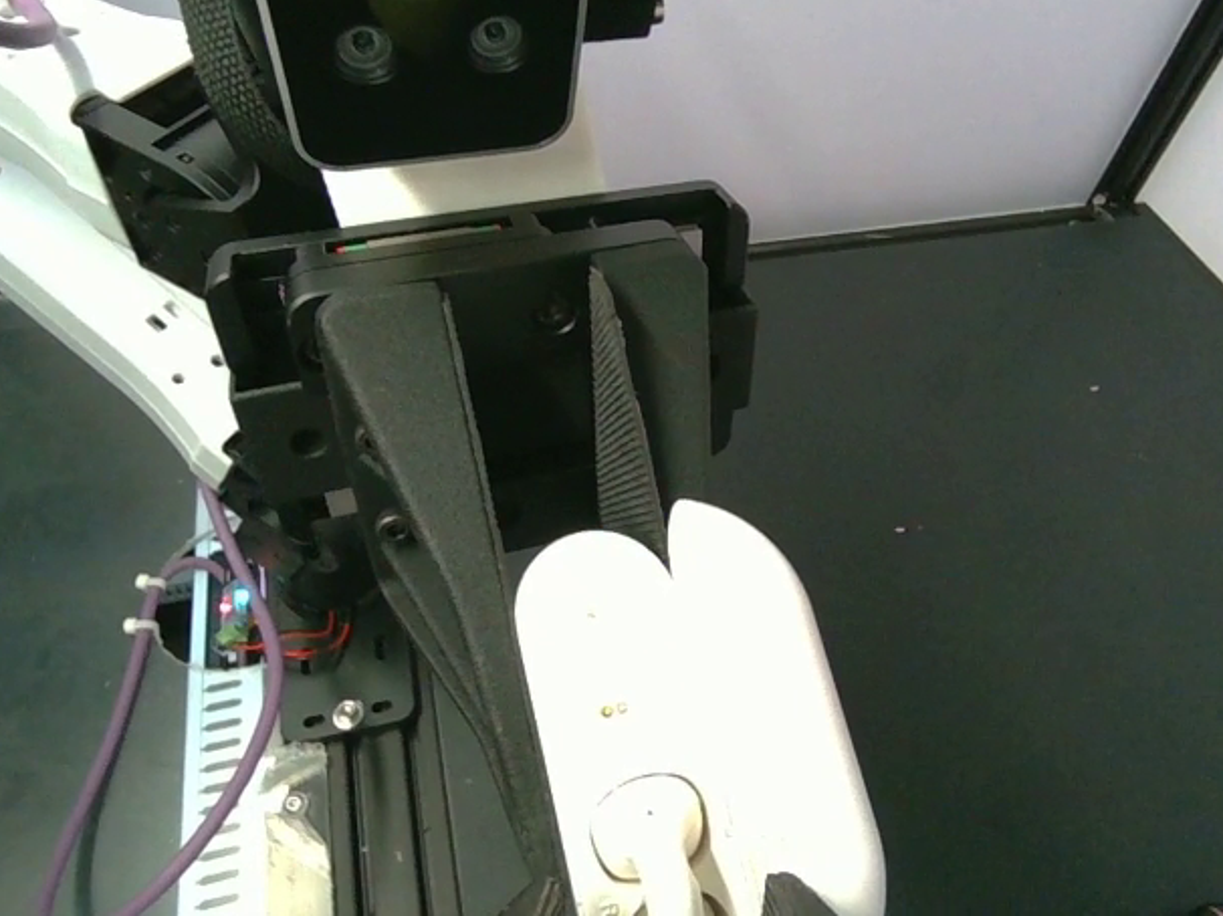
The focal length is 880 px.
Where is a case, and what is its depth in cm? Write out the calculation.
Position in the image: (767, 676)
Opposite edges: (544, 757), (836, 695)
Span in pixels = √((836 - 544)² + (757 - 695)²) = 299 px
Physical span ≈ 4.0 cm
Depth = focal length · physical span / span in pixels = 880 · 4.0 / 299 = 11.8 cm
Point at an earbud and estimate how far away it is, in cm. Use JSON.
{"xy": [644, 822], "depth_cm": 11.3}
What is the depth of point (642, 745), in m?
0.118
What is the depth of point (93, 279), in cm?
38.1
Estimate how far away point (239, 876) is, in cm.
42.0
